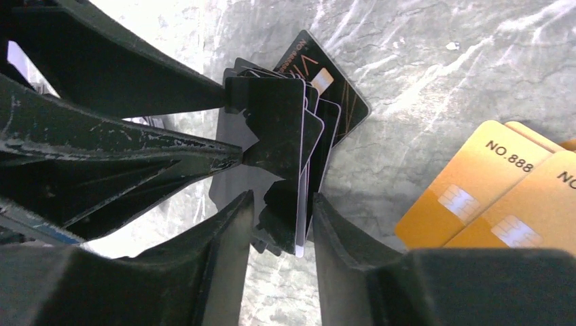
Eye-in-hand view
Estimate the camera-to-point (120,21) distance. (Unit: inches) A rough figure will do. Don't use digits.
ten inches
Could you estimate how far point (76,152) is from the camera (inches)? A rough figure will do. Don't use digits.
three inches
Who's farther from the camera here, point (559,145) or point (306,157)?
point (306,157)
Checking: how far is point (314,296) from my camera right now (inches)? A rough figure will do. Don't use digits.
seven inches
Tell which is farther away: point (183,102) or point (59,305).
point (183,102)
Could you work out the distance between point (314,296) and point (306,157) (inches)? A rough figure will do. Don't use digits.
three inches
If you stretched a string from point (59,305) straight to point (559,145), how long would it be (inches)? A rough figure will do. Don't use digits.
five inches
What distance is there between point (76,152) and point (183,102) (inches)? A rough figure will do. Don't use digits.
three inches
